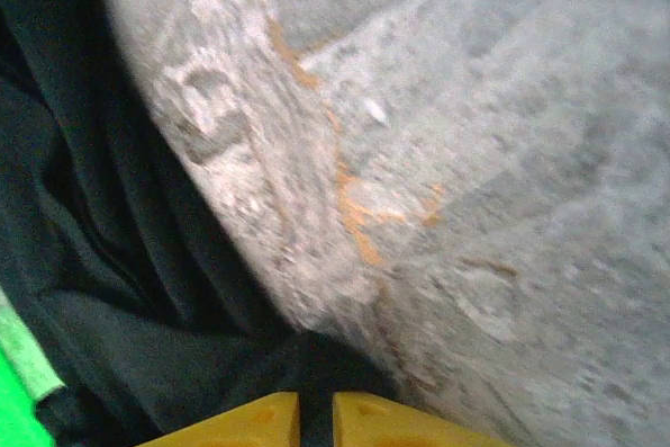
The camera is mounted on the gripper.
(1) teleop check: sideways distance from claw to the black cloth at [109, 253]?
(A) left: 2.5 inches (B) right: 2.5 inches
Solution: (A) left: 2.5 inches
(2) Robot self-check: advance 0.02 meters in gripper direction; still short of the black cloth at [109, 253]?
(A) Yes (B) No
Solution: (A) Yes
